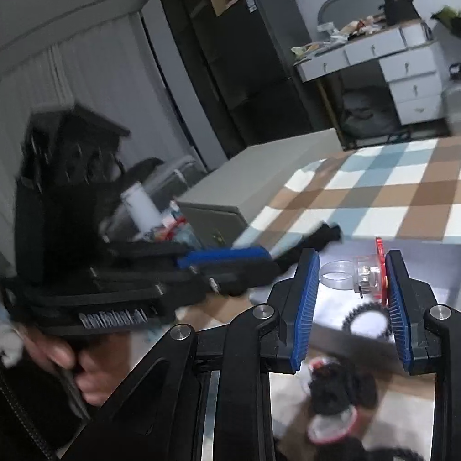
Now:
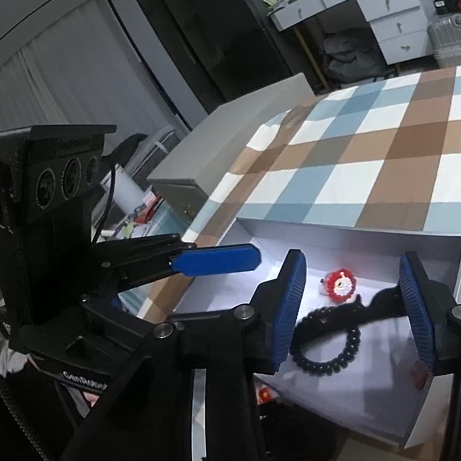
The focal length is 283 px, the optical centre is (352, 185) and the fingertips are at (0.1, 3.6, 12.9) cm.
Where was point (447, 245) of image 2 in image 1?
[455, 252]
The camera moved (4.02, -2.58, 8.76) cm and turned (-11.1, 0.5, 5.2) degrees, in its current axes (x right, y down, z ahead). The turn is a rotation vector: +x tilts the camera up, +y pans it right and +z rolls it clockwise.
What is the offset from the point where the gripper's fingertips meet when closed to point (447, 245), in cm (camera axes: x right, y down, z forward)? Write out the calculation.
Match in image 1: (455, 252)
Lens distortion: small
With the camera's turn undone = (455, 252) rotated by (11.1, -0.5, -5.2) degrees = (453, 187)
Parallax in y = 187 - 245 = -58 px
Pixels from centre = 187 - 185 = 2 px
Depth = (focal length * move down - pixels from centre * move ahead) / parallax = (283 * (-2.58) - 2 * 8.76) / (-58) = (-730.14 - 17.52) / (-58) = -747.66 / (-58) = 12.9 cm
Right of the camera ~ 4.6 cm
Down from the camera ~ 2.9 cm
From the fingertips = (right, down, depth) - fingertips = (4.6, 2.9, 12.9) - (0.1, 3.6, 12.9) = (4.5, -0.7, 0.0) cm
Between the fingers? maybe
